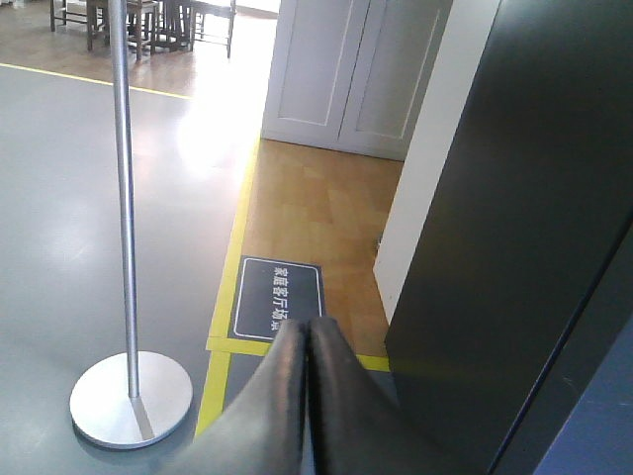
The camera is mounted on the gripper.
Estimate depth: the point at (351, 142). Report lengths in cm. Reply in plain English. It's 310.9 centimeters away.
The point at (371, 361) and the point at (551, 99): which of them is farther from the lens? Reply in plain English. The point at (371, 361) is further away.
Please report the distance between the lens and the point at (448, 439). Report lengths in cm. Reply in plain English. Estimated at 100.3 centimeters.
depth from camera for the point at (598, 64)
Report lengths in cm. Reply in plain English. Maybe 70.7 centimeters.
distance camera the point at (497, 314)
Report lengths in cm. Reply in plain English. The depth is 88.3 centimeters.
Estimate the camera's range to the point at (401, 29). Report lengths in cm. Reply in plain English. I'd estimate 279.0 centimeters.
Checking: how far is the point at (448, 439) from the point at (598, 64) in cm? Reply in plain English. That's roughly 74.8 centimeters.
